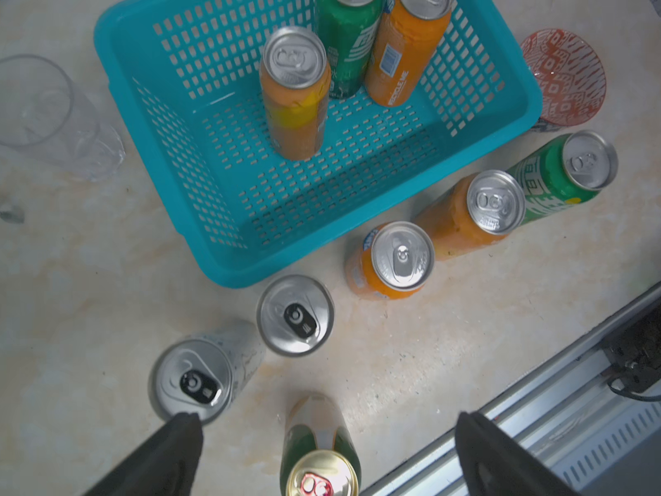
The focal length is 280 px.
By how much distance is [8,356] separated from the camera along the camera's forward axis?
278 millimetres

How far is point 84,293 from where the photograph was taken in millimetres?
297

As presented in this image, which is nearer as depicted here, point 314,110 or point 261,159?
point 314,110

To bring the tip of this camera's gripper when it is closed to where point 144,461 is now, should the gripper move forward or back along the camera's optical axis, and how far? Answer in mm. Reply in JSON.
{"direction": "back", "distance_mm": 29}

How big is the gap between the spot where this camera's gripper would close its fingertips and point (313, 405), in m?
0.20

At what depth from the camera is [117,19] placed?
0.24 meters

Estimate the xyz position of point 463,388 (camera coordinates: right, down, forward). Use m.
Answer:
(0.157, 0.157, 0.330)

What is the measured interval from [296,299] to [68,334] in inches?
11.40

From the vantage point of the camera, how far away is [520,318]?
0.35m

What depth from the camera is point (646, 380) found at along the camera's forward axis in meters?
0.35

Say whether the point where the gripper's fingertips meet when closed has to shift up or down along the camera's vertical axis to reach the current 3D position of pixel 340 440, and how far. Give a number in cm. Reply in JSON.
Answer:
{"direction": "down", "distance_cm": 8.9}

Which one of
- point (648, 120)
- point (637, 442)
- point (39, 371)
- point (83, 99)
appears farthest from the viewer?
point (648, 120)

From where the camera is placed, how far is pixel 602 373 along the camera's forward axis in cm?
35.2

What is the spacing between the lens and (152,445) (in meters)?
0.07

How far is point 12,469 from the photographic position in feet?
0.86

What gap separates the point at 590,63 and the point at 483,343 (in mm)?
340

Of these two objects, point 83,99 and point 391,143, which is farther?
point 391,143

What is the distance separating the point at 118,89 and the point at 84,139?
7.3 cm

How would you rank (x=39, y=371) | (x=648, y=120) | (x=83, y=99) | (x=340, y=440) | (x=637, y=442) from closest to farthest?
(x=340, y=440), (x=83, y=99), (x=39, y=371), (x=637, y=442), (x=648, y=120)

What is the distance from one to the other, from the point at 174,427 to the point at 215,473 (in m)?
0.28

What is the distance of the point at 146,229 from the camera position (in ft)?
1.03

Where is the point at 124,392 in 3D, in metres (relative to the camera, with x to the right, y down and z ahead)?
(-0.225, 0.148, 0.286)

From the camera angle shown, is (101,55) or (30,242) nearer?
(101,55)

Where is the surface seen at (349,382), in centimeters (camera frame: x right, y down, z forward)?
(2.2, 14.6, 31.5)

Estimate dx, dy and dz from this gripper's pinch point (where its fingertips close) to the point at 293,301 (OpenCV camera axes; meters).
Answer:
(-0.021, -0.021, 0.092)

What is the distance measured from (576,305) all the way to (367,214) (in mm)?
322

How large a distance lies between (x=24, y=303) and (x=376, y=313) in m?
0.39
